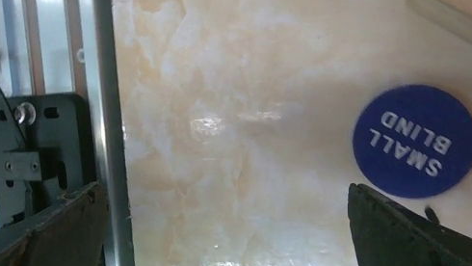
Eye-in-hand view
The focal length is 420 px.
Left or right: which way must the jaws travel to line up with the round blue SMALL BLIND token? right
